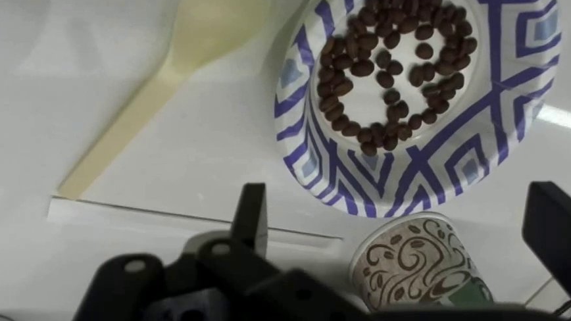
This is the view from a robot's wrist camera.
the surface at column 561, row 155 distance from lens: 334 mm.
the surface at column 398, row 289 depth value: 295 mm.
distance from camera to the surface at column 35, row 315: 294 mm.
